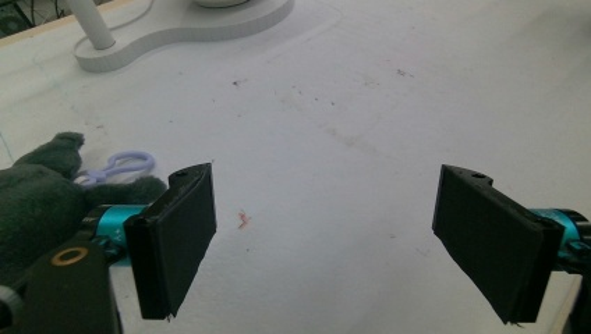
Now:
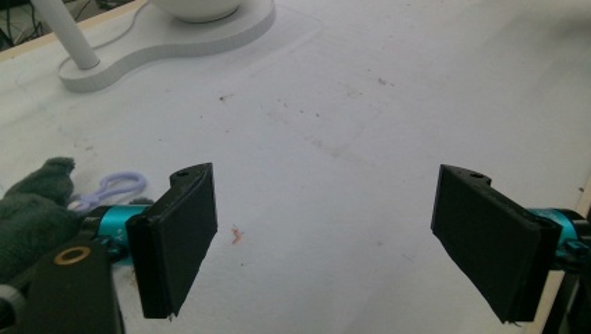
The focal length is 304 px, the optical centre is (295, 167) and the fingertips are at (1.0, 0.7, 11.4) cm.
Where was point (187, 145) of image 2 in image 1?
[198, 128]
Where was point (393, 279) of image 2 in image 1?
[406, 273]
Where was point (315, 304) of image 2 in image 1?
[322, 294]
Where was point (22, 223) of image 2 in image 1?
[27, 192]
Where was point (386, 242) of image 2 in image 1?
[399, 235]
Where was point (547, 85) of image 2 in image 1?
[577, 82]
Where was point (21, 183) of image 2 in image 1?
[30, 154]
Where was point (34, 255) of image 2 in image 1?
[36, 225]
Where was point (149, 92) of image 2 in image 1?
[163, 74]
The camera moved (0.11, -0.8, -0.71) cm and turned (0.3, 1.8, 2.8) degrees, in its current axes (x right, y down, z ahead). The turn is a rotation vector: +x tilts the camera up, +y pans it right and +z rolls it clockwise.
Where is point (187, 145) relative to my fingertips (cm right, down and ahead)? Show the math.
Same point in image 1: (198, 128)
Lens distortion: small
Without the rotation = (198, 128) rotated by (-0.3, -1.8, -2.8) degrees = (186, 134)
Shift in y = 134 - 145 = -11 px
Pixels from centre = 134 - 167 = -33 px
Depth = (focal length * move down - pixels from centre * move ahead) / shift = (304 * (-0.8) - (-33) * (-0.71)) / (-11) = (-243.2 - 23.43) / (-11) = -266.63 / (-11) = 24.2 cm
Right of the camera = (x - centre x) * depth / focal length = (187 - 295) * 24.2 / 304 = -8.6 cm
Down from the camera = (y - centre y) * depth / focal length = (145 - 167) * 24.2 / 304 = -1.8 cm
Offset = (right, down, depth) - fingertips = (-8.6, -1.8, 24.2) - (1.0, 0.7, 11.4) = (-9.6, -2.5, 12.8) cm
Between the fingers? no
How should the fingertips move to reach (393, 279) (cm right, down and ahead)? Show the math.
Same point in image 1: (406, 273)
Lens distortion: small
Without the rotation = (406, 273) rotated by (-0.3, -1.8, -2.8) degrees = (400, 268)
Shift in y = 268 - 279 = -11 px
Pixels from centre = 268 - 167 = 101 px
Depth = (focal length * move down - pixels from centre * move ahead) / shift = (304 * (-0.8) - 101 * (-0.71)) / (-11) = (-243.2 - (-71.71)) / (-11) = -171.49 / (-11) = 15.6 cm
Right of the camera = (x - centre x) * depth / focal length = (393 - 295) * 15.6 / 304 = 5.0 cm
Down from the camera = (y - centre y) * depth / focal length = (279 - 167) * 15.6 / 304 = 5.7 cm
Offset = (right, down, depth) - fingertips = (5.0, 5.7, 15.6) - (1.0, 0.7, 11.4) = (4.0, 5.0, 4.2) cm
Between the fingers? no
